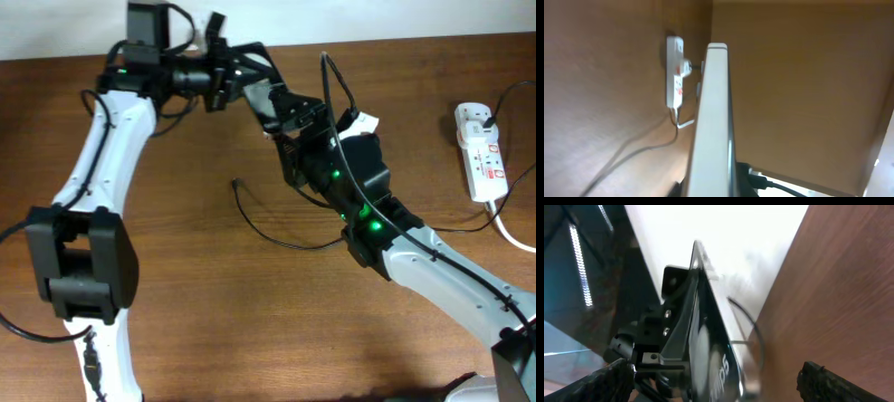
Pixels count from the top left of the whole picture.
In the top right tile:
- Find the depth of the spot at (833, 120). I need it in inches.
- Along the camera's viewing axis, the spot at (833, 120) is 30.6 in out.
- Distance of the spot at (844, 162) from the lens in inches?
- Seen from the camera, the spot at (844, 162) lies at a depth of 31.2 in.
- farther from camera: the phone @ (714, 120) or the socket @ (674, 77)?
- Checking the phone @ (714, 120) against the socket @ (674, 77), the farther from the camera turns out to be the socket.
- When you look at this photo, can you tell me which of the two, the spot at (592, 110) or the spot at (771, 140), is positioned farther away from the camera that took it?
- When the spot at (592, 110) and the spot at (771, 140) are compared by camera distance, the farther is the spot at (771, 140).
